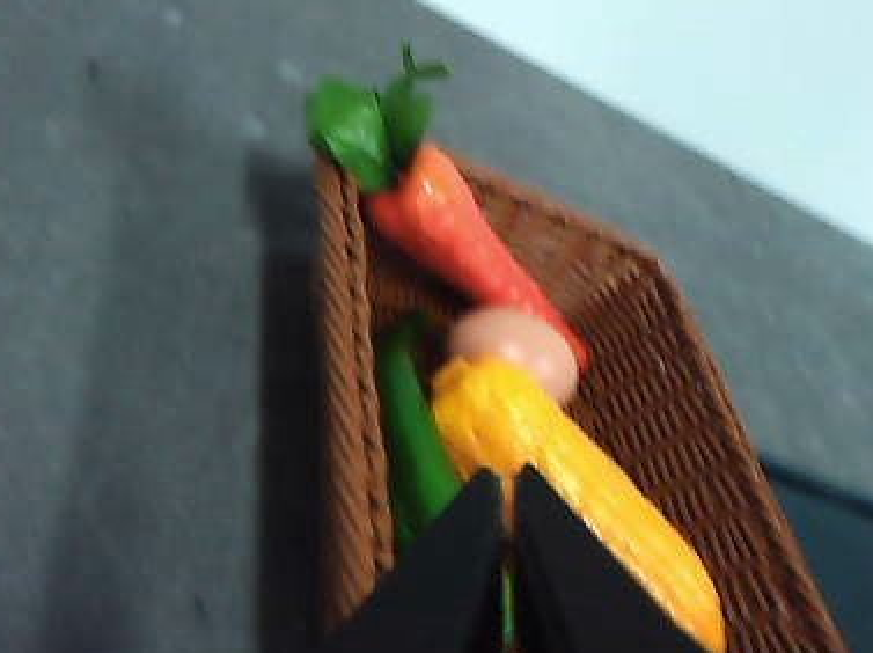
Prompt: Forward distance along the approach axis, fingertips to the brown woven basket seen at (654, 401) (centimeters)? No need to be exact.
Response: 31

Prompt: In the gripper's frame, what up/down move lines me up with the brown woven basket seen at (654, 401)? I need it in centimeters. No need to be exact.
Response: down: 16

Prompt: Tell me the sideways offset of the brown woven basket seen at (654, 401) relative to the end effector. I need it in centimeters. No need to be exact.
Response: right: 6

